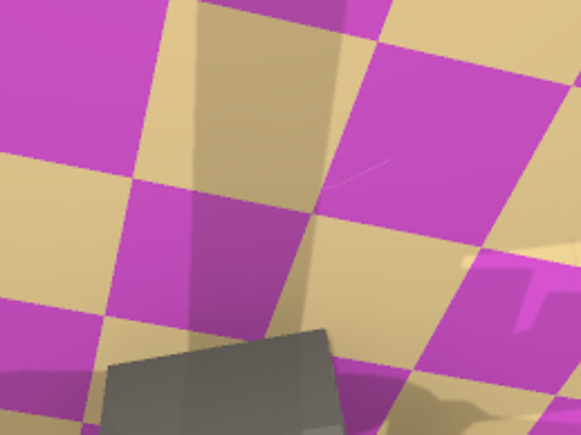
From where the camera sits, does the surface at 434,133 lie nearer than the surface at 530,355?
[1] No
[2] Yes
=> 2
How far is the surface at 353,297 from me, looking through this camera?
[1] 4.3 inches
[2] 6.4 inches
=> 1
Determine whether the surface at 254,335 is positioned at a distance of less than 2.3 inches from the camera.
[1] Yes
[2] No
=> 2
